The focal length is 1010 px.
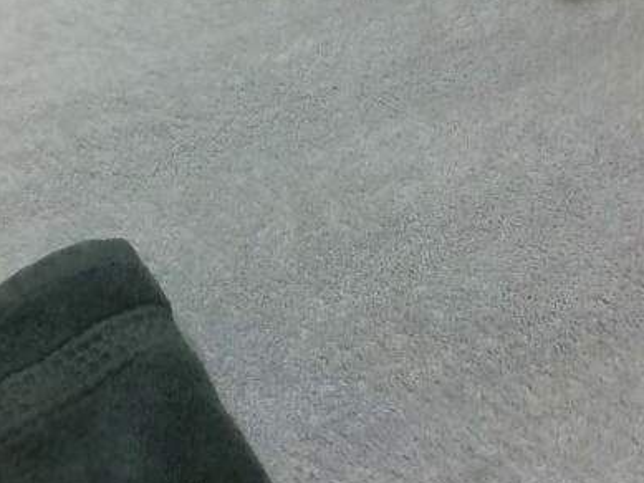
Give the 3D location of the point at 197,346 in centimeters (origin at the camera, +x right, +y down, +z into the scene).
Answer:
(-5.3, 4.5, 42.9)

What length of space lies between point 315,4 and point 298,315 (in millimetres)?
241

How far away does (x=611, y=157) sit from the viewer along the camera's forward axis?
48.0 centimetres

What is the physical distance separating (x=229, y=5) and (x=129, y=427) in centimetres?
31.9

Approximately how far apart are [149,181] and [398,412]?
0.627 feet

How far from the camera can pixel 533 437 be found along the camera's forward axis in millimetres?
376

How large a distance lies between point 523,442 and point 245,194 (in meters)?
0.191

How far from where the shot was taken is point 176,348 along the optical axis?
393 millimetres

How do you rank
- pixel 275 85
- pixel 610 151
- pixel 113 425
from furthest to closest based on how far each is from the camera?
pixel 275 85, pixel 610 151, pixel 113 425

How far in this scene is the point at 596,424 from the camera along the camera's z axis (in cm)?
37.6

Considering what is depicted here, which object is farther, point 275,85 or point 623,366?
point 275,85

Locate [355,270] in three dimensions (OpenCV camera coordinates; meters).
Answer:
(0.015, 0.013, 0.449)

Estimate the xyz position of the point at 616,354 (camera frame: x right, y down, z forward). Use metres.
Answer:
(0.118, 0.045, 0.398)

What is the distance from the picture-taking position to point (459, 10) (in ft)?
1.905

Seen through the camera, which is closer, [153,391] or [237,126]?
[153,391]

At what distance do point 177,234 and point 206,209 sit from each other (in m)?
0.020

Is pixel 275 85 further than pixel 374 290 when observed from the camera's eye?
Yes

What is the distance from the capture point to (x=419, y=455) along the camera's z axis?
0.377m

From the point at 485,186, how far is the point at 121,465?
21.7 centimetres

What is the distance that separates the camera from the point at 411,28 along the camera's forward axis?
0.574 meters

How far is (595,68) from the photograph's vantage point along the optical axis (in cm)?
52.8

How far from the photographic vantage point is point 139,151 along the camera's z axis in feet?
1.727

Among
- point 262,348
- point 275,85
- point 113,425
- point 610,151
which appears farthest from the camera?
point 275,85
